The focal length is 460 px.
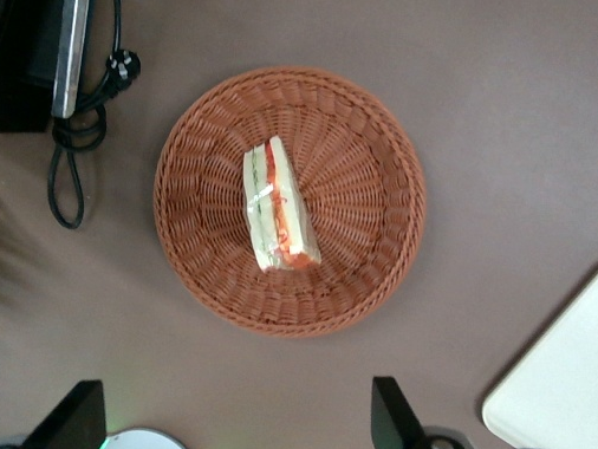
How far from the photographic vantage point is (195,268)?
53.0 centimetres

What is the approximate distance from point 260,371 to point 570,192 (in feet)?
1.412

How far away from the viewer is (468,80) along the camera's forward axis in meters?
0.502

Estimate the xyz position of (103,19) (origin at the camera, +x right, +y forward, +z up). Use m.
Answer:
(-0.229, 0.537, 0.240)

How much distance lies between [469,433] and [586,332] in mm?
190

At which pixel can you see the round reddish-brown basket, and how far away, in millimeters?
(364,180), 522 millimeters

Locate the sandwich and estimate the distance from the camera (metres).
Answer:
(280,206), 0.456 metres

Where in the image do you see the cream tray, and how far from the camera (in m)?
(590, 382), 0.546 m

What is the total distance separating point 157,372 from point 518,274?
1.568ft

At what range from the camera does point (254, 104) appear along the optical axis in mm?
513

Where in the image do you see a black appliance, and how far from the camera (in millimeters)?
[23, 38], 471 millimeters

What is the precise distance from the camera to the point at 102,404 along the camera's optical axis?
0.146m

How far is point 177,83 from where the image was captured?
54.1 cm

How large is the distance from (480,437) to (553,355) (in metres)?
0.141

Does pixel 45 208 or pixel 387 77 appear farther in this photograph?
pixel 45 208

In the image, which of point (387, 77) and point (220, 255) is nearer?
point (387, 77)

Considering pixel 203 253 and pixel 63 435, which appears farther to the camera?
pixel 203 253

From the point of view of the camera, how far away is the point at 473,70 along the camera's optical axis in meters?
0.500

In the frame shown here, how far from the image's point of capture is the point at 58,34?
0.495 m

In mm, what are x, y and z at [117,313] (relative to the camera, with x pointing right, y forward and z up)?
(-242, 607, -119)

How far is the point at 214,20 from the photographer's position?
523 millimetres
